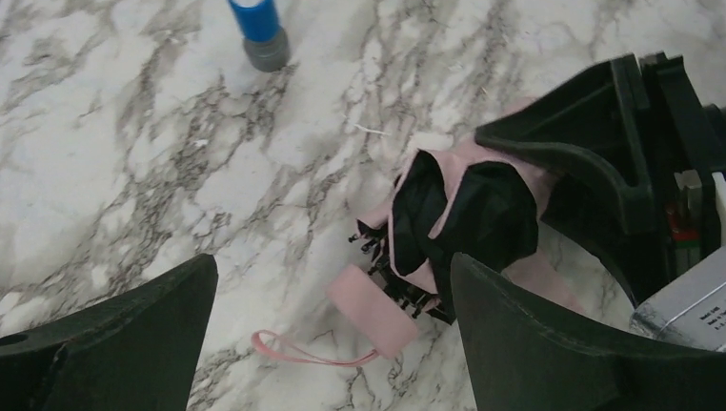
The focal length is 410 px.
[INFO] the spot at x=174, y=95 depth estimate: 29.9cm.
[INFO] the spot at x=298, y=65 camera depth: 30.6cm.
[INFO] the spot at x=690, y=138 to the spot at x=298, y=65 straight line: 24.0cm.
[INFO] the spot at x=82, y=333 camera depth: 7.7cm.
